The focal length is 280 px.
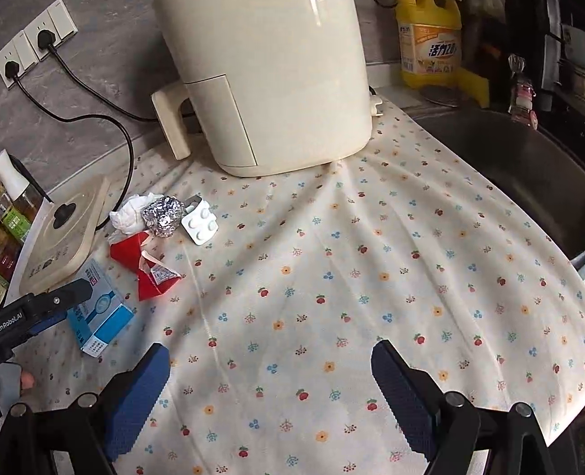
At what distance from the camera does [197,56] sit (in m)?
0.208

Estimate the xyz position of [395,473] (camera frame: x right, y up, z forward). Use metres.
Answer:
(0.067, -0.137, 0.111)

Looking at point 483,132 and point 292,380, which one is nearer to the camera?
point 292,380

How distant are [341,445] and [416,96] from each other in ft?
1.717

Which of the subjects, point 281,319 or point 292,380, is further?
point 281,319

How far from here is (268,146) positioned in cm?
28.0

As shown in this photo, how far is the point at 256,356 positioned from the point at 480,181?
0.940 ft

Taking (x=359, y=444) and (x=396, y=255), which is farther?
(x=396, y=255)

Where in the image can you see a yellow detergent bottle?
[429, 36]

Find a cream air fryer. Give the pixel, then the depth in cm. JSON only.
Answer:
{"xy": [265, 63], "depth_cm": 21.4}

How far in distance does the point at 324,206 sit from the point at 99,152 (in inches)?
17.83

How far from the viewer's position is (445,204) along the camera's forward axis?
0.236m

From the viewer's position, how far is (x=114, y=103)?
1.228 ft

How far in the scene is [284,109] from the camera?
9.89 inches

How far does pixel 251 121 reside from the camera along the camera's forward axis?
25.8cm

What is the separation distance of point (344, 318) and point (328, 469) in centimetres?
10.6

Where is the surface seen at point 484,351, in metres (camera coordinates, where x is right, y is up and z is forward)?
(0.138, -0.075, 0.148)

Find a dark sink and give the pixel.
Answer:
[539, 184]

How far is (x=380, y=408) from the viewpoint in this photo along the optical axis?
142 millimetres

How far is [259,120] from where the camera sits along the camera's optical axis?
0.845ft
